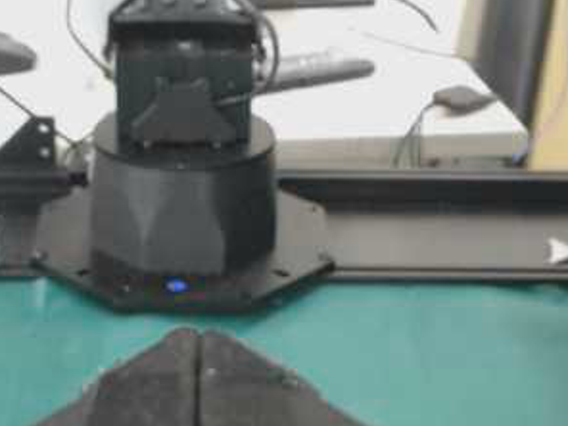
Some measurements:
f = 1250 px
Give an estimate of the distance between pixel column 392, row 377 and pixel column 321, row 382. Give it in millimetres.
42 millimeters
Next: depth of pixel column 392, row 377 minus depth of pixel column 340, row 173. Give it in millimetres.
-240 millimeters
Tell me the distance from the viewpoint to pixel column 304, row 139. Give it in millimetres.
1147 millimeters
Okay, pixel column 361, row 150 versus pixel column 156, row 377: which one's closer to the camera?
Pixel column 156, row 377
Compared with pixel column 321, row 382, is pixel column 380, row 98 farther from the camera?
Yes
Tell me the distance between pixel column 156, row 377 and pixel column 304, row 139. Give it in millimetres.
1021 millimeters
